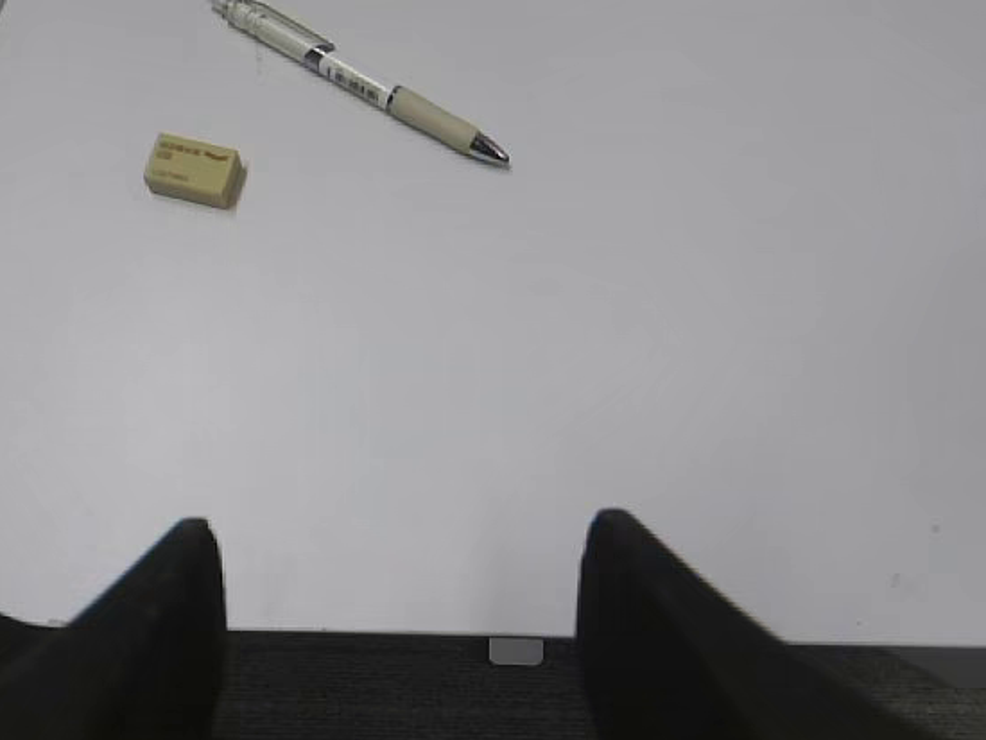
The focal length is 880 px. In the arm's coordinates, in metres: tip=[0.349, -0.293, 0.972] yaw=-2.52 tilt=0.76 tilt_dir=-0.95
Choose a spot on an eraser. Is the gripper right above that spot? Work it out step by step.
Eraser: pixel (194, 171)
Spot straight below the gripper: (396, 686)
Gap right in the picture ≈ -0.078 m
Gap up in the picture ≈ 0.179 m
Picture right, in the arm's axes = (cos(yaw), sin(yaw)) = (cos(-2.52), sin(-2.52)) = (-0.813, -0.582)
Picture up, in the arm's axes = (-sin(yaw), cos(yaw)) = (0.582, -0.813)
Move = gap right × picture right + gap up × picture up = -0.078 × (-0.813, -0.582) + 0.179 × (0.582, -0.813) = (0.168, -0.100) m
Target = tip + move = (0.349, -0.293) + (0.168, -0.100) = (0.517, -0.393) m
Distance to move = √(0.168² + (-0.100)²) = 0.196 m
Lined up (within 0.02 m)? 0.196 ≥ 0.02, so no
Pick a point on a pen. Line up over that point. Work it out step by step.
Pen: pixel (359, 85)
Spot straight below the gripper: (396, 686)
Gap right in the picture ≈ -0.015 m
Gap up in the picture ≈ 0.223 m
Picture right, in the arm's axes = (cos(yaw), sin(yaw)) = (cos(-2.52), sin(-2.52)) = (-0.813, -0.582)
Picture up, in the arm's axes = (-sin(yaw), cos(yaw)) = (0.582, -0.813)
Move = gap right × picture right + gap up × picture up = -0.015 × (-0.813, -0.582) + 0.223 × (0.582, -0.813) = (0.142, -0.173) m
Target = tip + move = (0.349, -0.293) + (0.142, -0.173) = (0.491, -0.466) m
Distance to move = √(0.142² + (-0.173)²) = 0.224 m
Lined up to begin with (within 0.02 m)? 0.224 ≥ 0.02, so no
